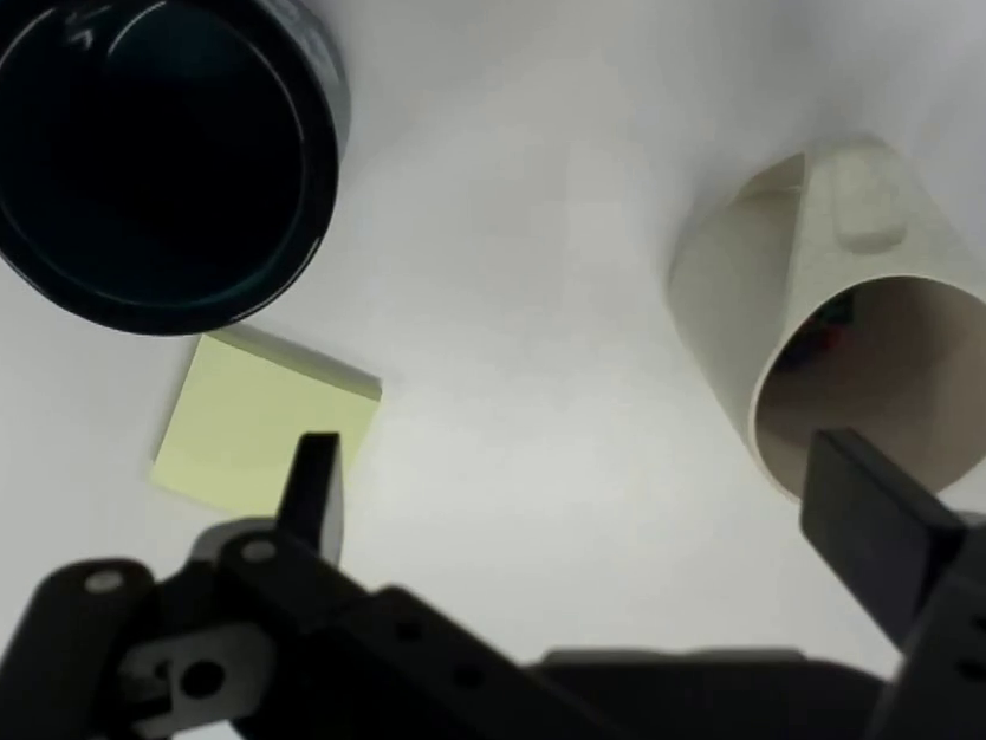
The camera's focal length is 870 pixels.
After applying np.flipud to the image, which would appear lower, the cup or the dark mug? the dark mug
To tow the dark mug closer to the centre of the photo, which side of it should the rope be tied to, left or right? right
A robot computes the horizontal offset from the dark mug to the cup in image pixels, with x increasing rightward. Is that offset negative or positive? positive
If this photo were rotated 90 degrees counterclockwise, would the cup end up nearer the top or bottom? top
